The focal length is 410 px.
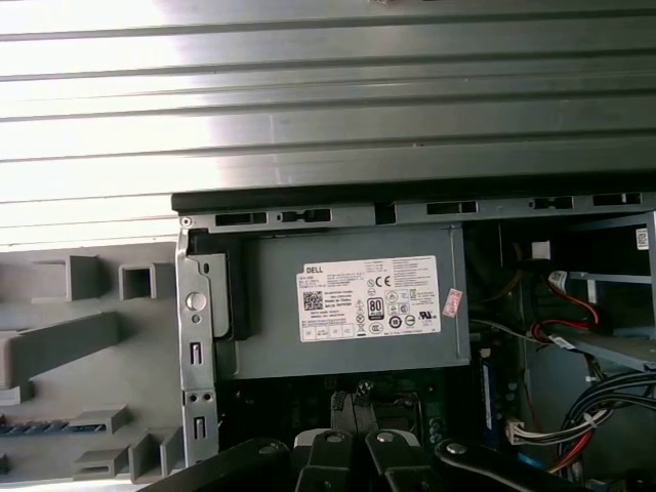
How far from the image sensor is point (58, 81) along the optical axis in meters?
0.381

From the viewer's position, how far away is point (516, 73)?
38.9 centimetres

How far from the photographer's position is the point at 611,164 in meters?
0.387

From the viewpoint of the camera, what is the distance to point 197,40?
1.261 feet

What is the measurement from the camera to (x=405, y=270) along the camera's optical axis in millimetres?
224

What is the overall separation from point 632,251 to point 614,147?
7.84 inches

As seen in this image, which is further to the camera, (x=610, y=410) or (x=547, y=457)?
(x=547, y=457)

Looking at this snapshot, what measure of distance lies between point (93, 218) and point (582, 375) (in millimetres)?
486

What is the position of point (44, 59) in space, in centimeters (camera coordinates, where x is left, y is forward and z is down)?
(26.7, 38.1, -18.2)

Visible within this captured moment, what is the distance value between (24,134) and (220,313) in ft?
1.051

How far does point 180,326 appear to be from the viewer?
0.207m

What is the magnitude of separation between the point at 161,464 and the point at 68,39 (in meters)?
0.400

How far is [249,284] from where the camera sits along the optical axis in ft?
0.724

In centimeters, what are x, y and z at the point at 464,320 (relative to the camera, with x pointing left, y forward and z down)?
(-7.6, 22.4, 3.8)

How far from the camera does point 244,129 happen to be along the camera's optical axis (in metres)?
0.382

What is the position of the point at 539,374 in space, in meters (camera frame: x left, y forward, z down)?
(-0.199, 0.376, 0.115)

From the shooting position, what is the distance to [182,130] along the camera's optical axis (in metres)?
0.381

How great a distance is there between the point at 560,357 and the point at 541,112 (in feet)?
0.772

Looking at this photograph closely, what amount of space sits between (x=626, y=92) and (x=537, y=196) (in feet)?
0.922

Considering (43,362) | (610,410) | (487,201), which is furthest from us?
(610,410)

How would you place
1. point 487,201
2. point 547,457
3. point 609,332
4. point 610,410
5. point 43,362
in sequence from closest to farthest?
point 487,201
point 43,362
point 609,332
point 610,410
point 547,457

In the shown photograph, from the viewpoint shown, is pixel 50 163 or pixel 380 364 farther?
pixel 50 163

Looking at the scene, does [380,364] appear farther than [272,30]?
No
